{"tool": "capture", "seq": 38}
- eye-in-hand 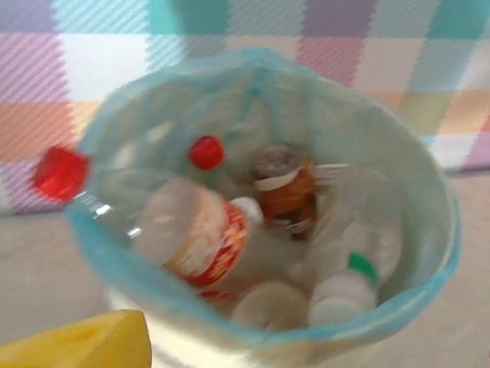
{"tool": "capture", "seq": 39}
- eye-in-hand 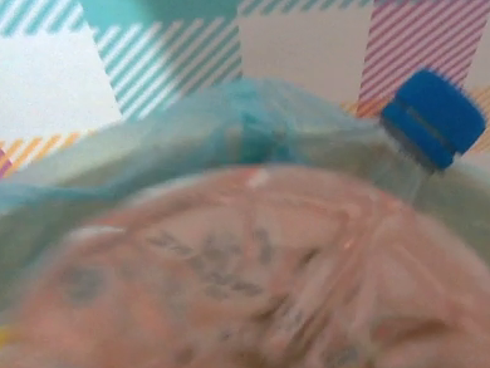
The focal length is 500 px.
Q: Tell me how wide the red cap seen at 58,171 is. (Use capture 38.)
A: About 2.6 centimeters.
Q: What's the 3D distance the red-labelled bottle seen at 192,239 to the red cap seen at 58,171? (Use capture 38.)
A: About 8.6 centimeters.
